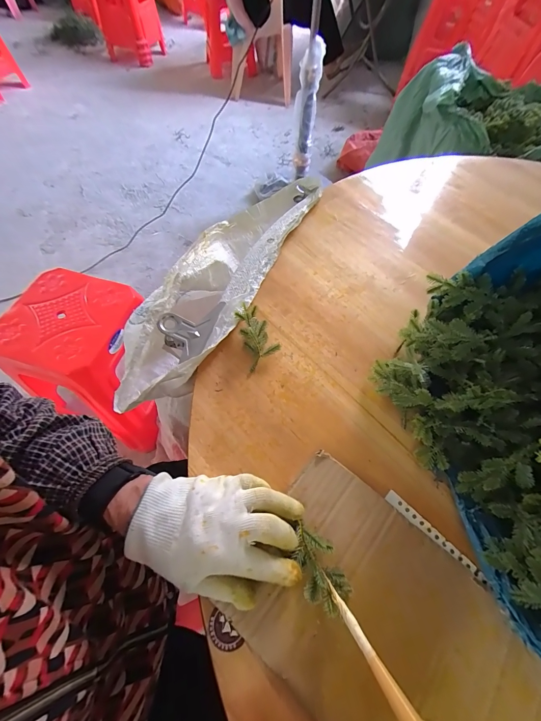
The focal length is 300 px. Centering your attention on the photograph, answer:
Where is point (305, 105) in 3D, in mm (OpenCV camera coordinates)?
(163, -1172, 1397)

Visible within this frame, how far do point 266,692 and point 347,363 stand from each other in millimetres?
314

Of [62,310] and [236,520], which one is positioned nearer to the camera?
[236,520]

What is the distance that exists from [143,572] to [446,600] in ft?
1.088

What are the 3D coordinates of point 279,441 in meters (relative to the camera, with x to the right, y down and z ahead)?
(0.010, 0.090, 0.337)

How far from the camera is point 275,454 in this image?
0.329m

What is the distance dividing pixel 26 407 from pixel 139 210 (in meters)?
1.684

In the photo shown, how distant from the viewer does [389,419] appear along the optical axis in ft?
1.173

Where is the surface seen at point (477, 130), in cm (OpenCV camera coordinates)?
(52.1, -58.0, 76.6)

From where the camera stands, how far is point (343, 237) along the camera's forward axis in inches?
20.17

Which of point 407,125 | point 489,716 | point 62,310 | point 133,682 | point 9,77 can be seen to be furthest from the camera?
point 9,77

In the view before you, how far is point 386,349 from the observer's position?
1.317ft

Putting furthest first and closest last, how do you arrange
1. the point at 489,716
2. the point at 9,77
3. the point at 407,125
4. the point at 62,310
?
the point at 9,77 > the point at 407,125 > the point at 62,310 > the point at 489,716

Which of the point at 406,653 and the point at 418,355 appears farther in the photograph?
the point at 418,355

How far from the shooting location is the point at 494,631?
26.0 centimetres

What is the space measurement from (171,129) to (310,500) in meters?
2.394

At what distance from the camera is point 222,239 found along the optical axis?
533 millimetres

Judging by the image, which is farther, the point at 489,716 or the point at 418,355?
the point at 418,355

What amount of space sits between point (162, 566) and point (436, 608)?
0.240 meters

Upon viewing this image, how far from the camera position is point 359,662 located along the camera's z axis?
24.2cm

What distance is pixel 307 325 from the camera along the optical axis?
41.4 centimetres

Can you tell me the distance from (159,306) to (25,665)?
32.5 centimetres

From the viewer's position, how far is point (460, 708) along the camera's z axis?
0.237 metres
